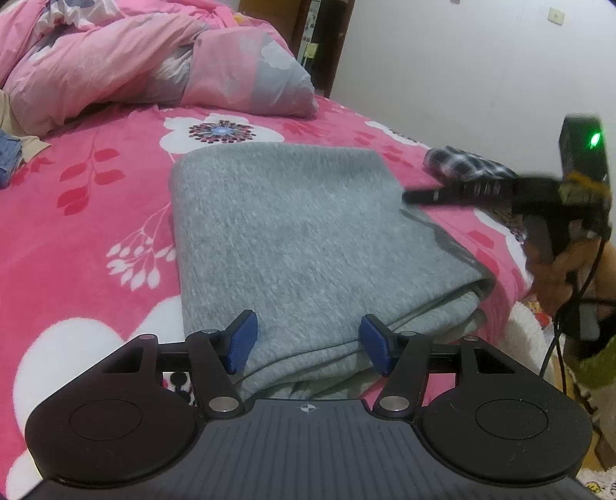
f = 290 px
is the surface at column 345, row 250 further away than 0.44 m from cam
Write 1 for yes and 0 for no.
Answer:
0
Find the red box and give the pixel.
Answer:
The camera can't see the red box from here.
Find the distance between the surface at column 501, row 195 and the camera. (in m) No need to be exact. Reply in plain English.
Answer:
Along the camera's viewing axis, the surface at column 501, row 195 is 0.17 m out.
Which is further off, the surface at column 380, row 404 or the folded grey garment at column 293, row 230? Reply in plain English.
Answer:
Comparing the folded grey garment at column 293, row 230 and the surface at column 380, row 404, the more distant object is the folded grey garment at column 293, row 230.
